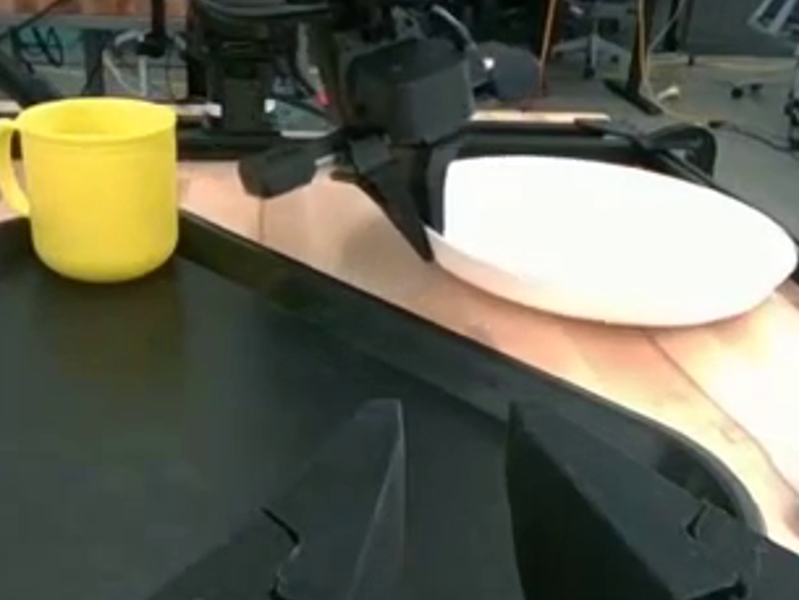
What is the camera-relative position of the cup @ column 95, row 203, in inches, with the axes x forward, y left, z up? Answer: [18.6, 6.5, 2.2]
